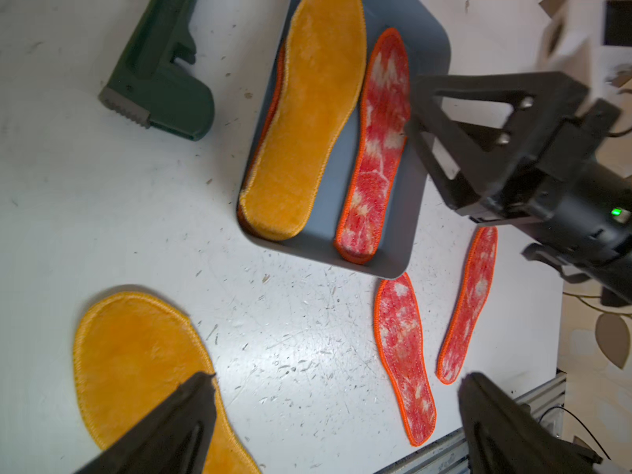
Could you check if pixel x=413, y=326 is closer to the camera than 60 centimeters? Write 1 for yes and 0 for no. 1
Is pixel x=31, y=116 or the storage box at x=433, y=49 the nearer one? pixel x=31, y=116
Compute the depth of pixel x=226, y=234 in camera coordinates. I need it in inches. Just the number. 9.1
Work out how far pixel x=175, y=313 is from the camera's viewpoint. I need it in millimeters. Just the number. 216
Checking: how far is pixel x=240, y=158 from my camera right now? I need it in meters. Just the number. 0.233
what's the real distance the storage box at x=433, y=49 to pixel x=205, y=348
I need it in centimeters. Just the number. 38.0
